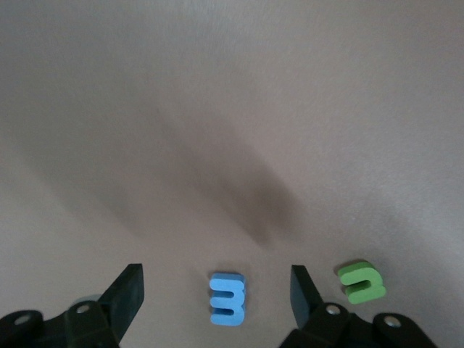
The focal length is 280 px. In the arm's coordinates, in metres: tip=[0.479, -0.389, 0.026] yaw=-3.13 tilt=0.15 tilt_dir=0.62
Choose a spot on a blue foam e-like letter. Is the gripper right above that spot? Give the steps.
Blue foam e-like letter: at (228, 298)
Spot straight below the gripper: (225, 258)
Offset right in the picture ~ 0.003 m
Offset up in the picture ~ -0.025 m
Picture right, in the arm's axes = (cos(yaw), sin(yaw)) = (cos(-3.13), sin(-3.13)) = (-1.000, -0.012)
Picture up, in the arm's axes = (-sin(yaw), cos(yaw)) = (0.012, -1.000)
Move = offset right * picture right + offset up * picture up = 0.003 * (-1.000, -0.012) + (-0.025) * (0.012, -1.000) = (-0.003, 0.025) m
Target = tip + move = (0.479, -0.389) + (-0.003, 0.025) = (0.476, -0.364) m
Length of the move = sqrt((-0.003)**2 + 0.025**2) = 0.025 m
Lined up (within 0.02 m)? 0.025 >= 0.02, so no
